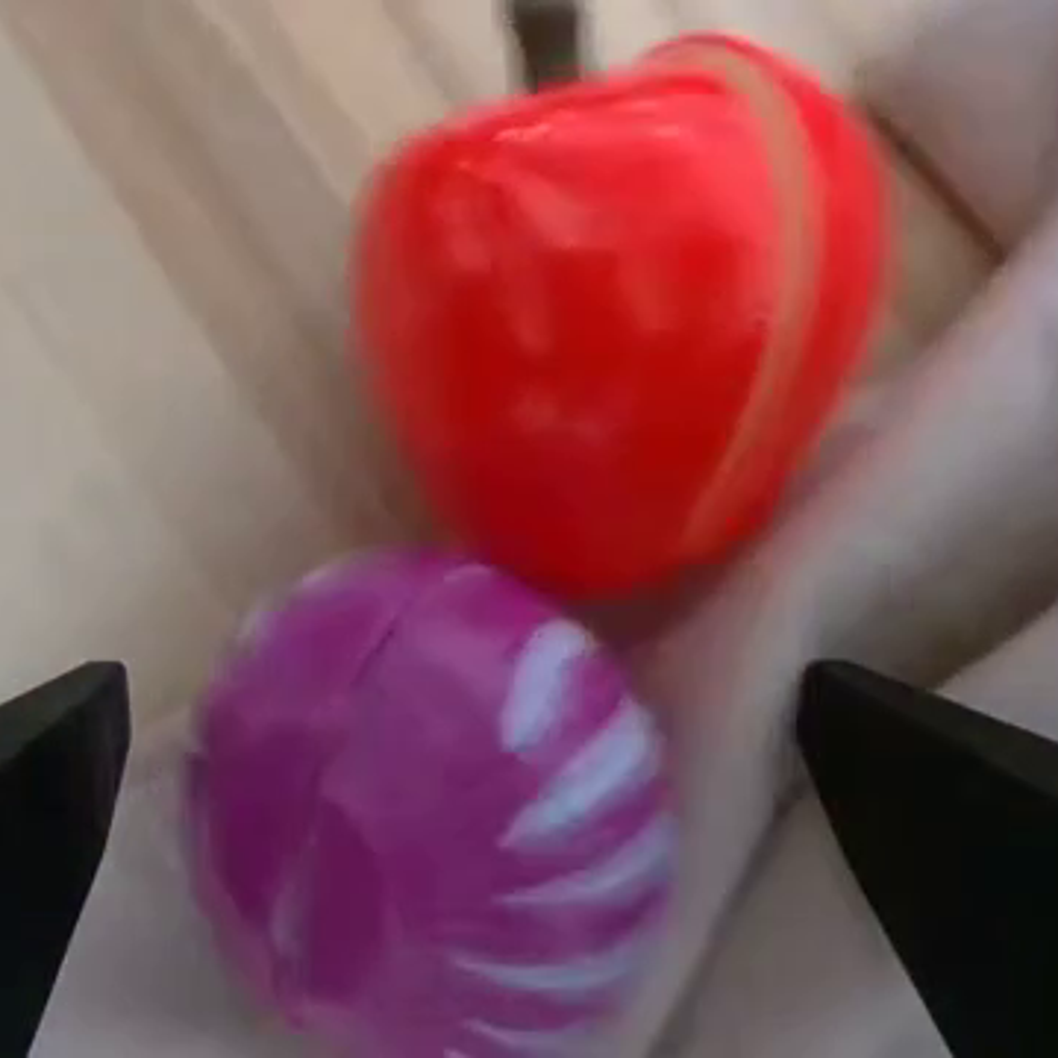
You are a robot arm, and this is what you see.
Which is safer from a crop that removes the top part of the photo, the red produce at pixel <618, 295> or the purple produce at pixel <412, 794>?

the purple produce

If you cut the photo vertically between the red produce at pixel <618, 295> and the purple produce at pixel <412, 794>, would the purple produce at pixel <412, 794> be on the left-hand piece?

yes

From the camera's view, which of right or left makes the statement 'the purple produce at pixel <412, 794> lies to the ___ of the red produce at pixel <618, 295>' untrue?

right

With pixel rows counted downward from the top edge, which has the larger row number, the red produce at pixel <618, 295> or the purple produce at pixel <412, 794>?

the purple produce

